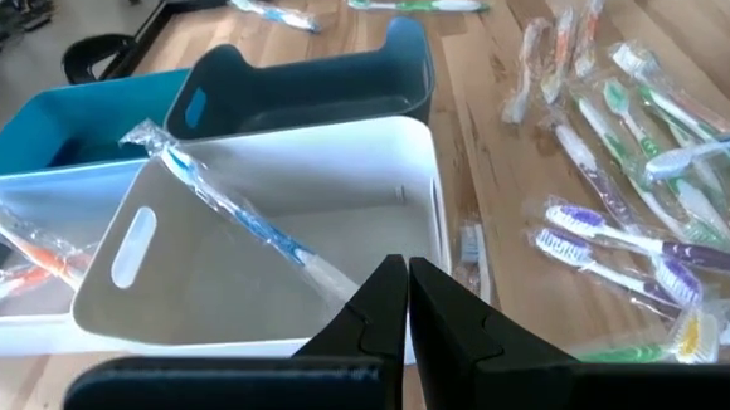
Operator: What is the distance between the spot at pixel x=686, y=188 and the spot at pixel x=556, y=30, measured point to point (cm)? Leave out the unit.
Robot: 24.7
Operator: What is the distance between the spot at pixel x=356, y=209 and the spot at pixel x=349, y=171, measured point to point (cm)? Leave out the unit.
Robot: 4.0
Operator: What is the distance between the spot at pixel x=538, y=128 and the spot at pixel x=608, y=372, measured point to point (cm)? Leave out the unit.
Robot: 35.3
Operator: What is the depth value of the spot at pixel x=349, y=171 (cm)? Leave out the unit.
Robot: 30.0
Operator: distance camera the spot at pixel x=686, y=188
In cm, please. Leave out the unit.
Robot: 27.6
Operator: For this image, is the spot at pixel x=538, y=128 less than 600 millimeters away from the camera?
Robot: Yes.
